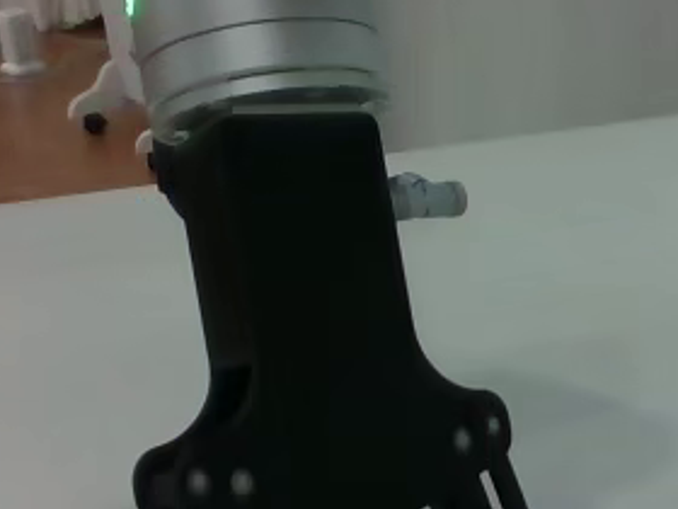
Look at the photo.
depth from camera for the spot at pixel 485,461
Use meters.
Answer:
0.318
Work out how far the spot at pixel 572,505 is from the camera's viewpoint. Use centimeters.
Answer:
47.7
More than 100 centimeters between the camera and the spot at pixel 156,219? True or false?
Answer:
false
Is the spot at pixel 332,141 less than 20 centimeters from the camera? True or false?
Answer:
false
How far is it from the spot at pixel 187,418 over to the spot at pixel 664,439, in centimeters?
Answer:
17.6
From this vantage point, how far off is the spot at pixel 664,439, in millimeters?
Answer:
513
